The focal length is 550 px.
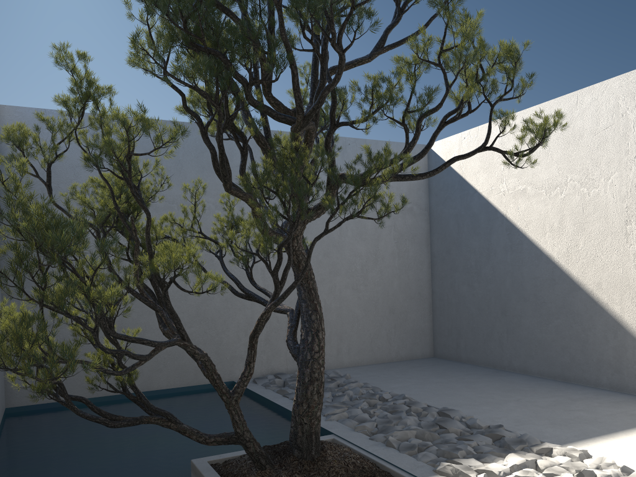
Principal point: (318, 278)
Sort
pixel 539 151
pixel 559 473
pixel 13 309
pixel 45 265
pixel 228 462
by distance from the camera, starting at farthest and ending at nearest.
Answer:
pixel 539 151, pixel 228 462, pixel 559 473, pixel 13 309, pixel 45 265

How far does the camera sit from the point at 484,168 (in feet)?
20.4

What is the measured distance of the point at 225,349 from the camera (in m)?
5.90

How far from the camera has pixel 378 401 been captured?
467 centimetres

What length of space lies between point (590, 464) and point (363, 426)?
1465mm

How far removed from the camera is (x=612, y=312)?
4.87 m

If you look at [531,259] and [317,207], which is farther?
[531,259]

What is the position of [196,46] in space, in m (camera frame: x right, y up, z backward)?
(-0.48, 0.91, -2.15)

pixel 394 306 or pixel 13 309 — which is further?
pixel 394 306

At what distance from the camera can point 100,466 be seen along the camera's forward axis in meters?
3.48

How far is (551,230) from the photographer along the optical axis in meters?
5.43

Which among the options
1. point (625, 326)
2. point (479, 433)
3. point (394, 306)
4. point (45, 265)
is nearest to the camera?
point (45, 265)

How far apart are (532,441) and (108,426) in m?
2.55

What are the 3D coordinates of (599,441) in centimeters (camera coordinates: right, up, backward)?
(180, -104, -350)

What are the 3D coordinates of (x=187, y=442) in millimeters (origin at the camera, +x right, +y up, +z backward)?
(-928, -1171, -3920)

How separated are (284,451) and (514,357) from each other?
3.62 m

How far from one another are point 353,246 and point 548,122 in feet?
13.8

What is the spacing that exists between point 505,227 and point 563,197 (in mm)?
787

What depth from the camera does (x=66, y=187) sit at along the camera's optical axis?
5220mm

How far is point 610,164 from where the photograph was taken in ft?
15.9

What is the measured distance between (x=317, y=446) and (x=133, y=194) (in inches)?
66.9

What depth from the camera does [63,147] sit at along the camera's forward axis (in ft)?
17.1

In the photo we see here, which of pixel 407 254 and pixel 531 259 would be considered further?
pixel 407 254
